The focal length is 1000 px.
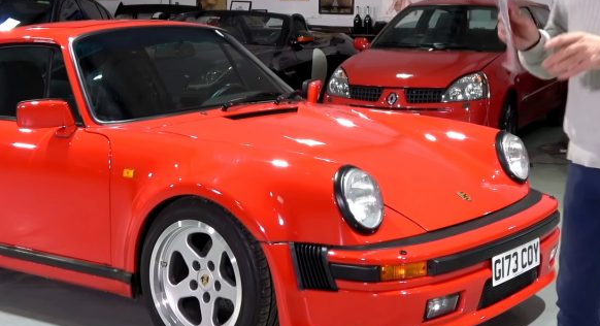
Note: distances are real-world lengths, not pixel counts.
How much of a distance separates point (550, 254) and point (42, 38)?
210 cm

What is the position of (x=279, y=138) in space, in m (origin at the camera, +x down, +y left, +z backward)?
(-0.08, 0.07, -3.44)

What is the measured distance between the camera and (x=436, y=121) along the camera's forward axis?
4043 mm

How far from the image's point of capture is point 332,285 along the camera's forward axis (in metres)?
3.05

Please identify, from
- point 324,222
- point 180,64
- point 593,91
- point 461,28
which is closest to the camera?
point 593,91

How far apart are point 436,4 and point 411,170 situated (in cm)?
517

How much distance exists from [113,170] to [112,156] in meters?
0.05

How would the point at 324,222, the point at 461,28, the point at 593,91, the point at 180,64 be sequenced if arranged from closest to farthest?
the point at 593,91 < the point at 324,222 < the point at 180,64 < the point at 461,28

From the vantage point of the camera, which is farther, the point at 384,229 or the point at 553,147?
the point at 553,147

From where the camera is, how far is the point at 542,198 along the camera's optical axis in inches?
147

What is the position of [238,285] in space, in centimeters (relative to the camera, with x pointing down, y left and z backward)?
(39, 20, -321)

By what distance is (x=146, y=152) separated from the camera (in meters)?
3.44

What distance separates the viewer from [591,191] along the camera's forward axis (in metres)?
2.33

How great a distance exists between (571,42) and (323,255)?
1204 millimetres

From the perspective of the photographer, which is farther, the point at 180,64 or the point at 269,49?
the point at 269,49

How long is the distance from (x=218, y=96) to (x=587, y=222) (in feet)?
6.35

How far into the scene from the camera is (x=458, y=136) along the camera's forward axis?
3.86 meters

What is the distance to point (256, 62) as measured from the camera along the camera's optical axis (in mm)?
4343

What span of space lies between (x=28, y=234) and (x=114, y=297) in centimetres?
55

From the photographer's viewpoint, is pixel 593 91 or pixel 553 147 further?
pixel 553 147

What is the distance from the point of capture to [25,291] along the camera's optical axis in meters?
4.24

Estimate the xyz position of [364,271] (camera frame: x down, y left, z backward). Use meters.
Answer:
(0.32, -0.19, -3.01)

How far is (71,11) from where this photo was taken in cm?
875
